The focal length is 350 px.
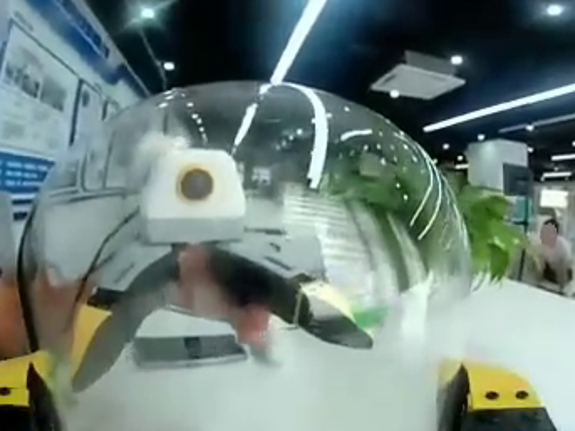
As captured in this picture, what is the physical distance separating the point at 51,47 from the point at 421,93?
165.81 inches

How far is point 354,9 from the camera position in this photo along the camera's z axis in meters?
2.915

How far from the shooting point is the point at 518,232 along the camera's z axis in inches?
20.46

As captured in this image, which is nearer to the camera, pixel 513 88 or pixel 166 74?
pixel 513 88

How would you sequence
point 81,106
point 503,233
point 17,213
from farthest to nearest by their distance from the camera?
1. point 81,106
2. point 17,213
3. point 503,233

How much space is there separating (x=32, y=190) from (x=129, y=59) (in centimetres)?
263.2

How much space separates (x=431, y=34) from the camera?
10.015 feet

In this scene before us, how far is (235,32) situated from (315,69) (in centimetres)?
126.4

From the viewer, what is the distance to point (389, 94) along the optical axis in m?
4.598

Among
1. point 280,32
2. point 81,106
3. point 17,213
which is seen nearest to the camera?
point 17,213

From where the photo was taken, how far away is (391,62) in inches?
149.87

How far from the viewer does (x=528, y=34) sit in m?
2.504

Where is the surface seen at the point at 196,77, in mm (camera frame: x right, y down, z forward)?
(-1281, -1983, 4726)

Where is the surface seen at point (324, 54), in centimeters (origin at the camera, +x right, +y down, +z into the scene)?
(47.3, -190.0, 390.7)

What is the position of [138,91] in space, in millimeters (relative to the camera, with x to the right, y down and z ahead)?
(-2166, -1817, 4646)

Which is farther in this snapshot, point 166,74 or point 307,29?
point 166,74

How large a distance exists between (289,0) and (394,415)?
11.076 ft

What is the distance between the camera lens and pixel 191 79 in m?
4.818

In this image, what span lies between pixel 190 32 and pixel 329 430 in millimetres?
4161

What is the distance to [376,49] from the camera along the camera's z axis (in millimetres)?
3586

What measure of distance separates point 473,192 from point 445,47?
3.482 metres

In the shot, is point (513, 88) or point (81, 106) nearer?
point (81, 106)

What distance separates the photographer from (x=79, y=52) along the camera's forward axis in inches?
97.04
